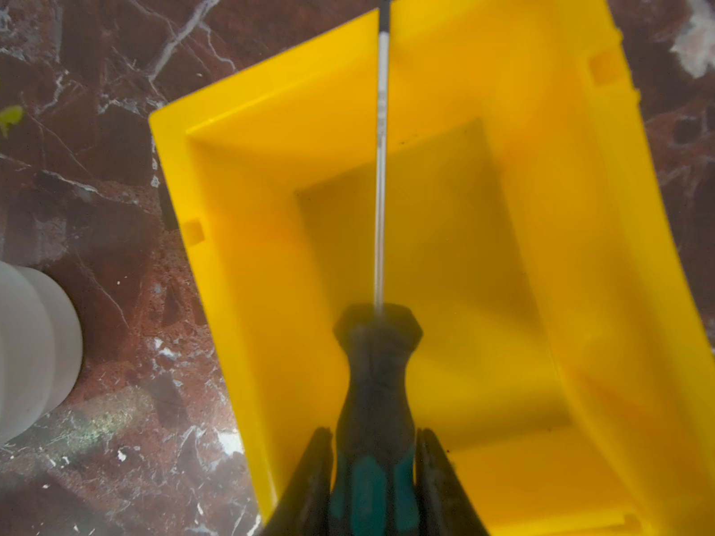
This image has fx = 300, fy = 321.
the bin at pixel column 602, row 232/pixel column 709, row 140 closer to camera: bin at pixel column 602, row 232
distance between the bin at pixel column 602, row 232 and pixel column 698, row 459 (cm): 5.3
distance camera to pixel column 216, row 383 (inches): 7.1
